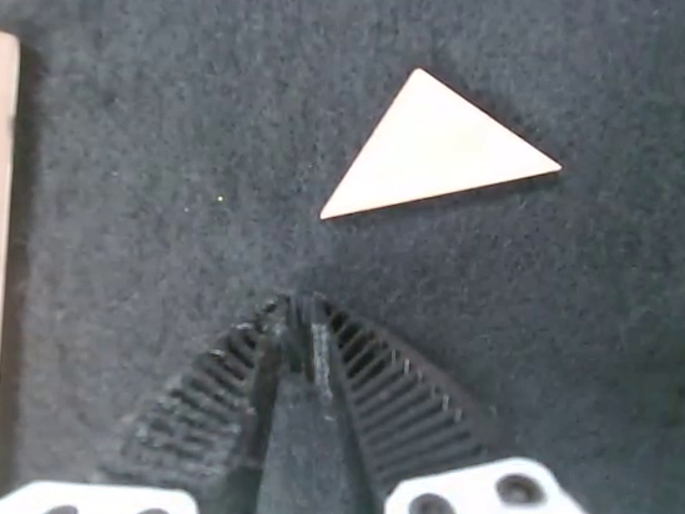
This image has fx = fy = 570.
The camera sees the pale triangle at 436,152 at a depth of 11 cm.
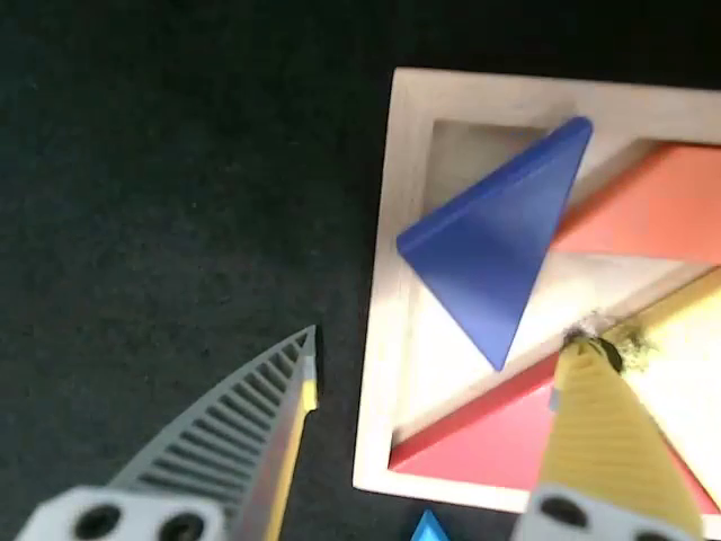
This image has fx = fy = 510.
The camera sees the square wooden tray at 377,373 at a depth of 14 cm.
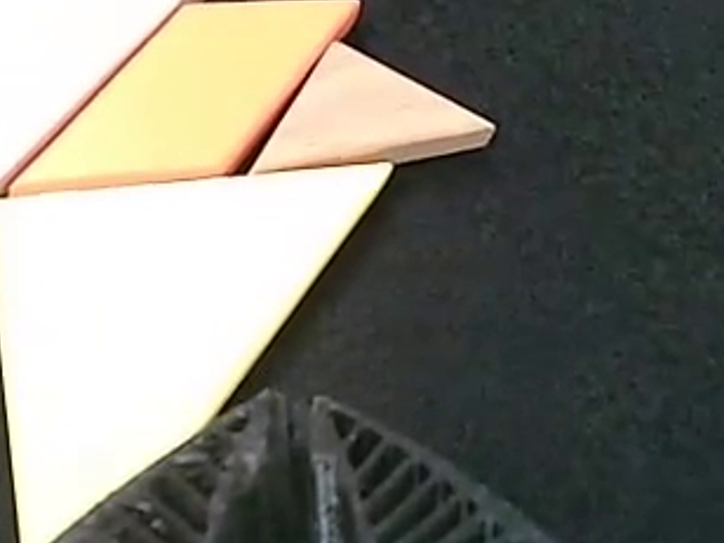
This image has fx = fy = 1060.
The camera sees the yellow triangle at 156,299 at a depth of 17 cm.
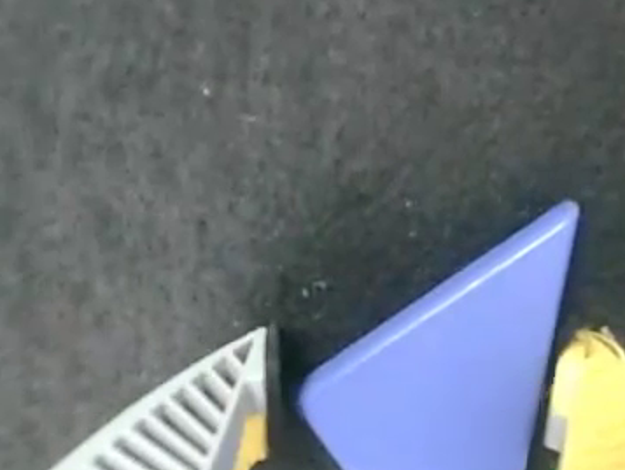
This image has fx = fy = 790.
The camera sees the purple triangle at 445,437 at a depth of 11 cm.
